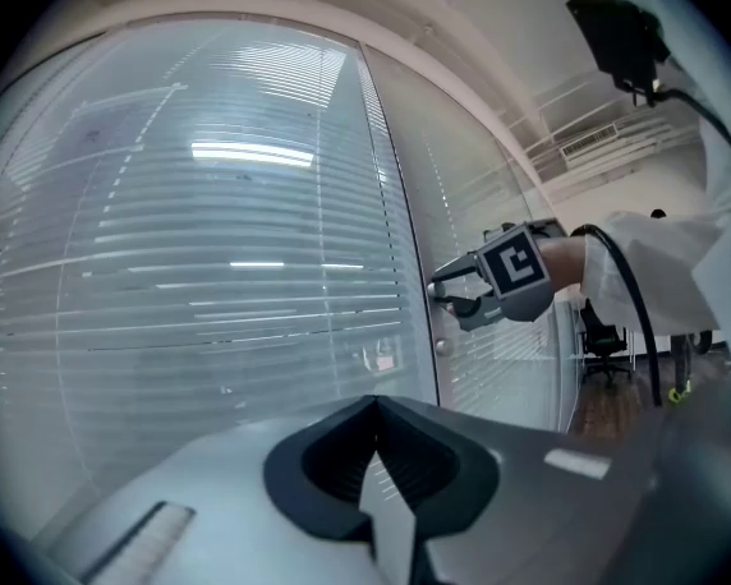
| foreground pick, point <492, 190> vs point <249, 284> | Point <249, 284> |
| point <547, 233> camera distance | 171 millimetres |
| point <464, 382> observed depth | 289 millimetres |
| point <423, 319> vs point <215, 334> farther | Point <423, 319> |
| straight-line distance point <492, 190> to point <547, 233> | 510 millimetres |
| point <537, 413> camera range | 451 millimetres |
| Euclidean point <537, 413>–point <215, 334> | 879 millimetres |
